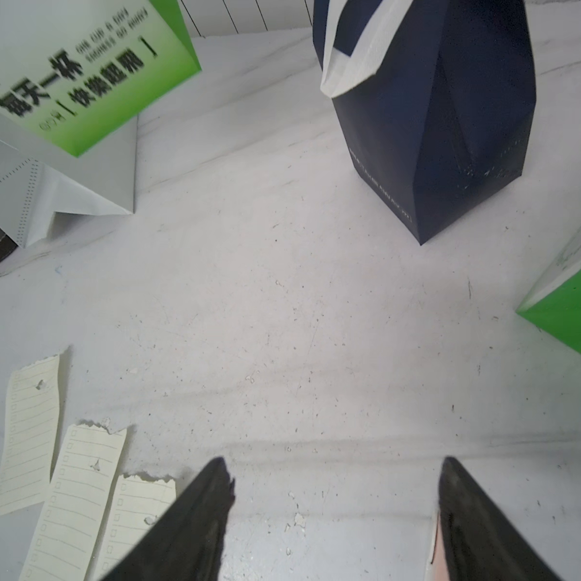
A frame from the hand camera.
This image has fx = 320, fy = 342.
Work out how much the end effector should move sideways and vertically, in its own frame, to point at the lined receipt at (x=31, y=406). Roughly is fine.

Left: 12 inches; down: 6 inches

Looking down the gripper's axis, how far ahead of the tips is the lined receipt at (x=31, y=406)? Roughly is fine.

Approximately 7 inches

